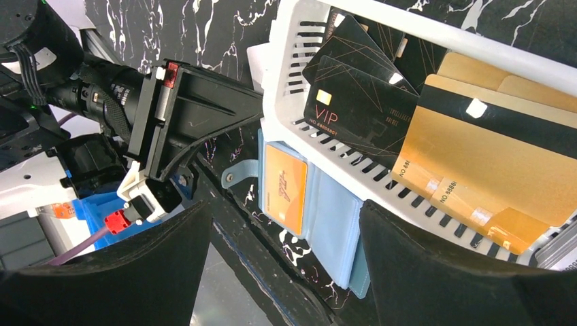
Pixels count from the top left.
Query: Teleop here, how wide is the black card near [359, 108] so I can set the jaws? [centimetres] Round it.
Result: ~5 cm
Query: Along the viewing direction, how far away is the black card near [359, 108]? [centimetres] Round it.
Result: ~20 cm
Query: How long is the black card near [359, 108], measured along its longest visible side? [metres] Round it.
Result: ~0.07 m
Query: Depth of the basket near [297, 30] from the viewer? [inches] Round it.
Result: ~8 in
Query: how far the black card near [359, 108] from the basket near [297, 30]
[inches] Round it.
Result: ~3 in
